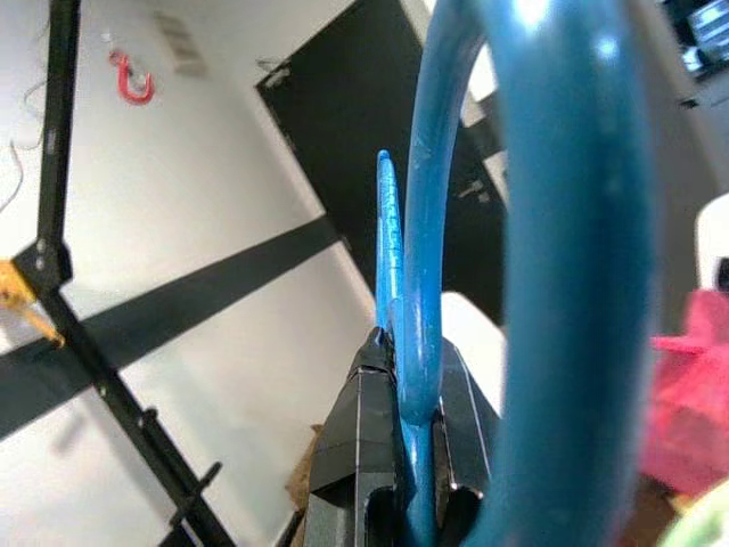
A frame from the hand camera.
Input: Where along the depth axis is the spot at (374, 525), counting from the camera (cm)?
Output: 6.0 centimeters
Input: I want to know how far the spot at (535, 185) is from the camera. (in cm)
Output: 4.0 centimeters
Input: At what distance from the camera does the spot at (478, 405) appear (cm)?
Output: 7.3 centimeters
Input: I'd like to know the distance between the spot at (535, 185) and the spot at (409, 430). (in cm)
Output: 4.6 centimeters
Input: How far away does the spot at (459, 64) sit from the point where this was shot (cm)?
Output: 6.2 centimeters
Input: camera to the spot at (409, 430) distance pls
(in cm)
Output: 7.2 centimeters
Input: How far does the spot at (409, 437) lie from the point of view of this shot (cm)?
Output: 7.1 centimeters
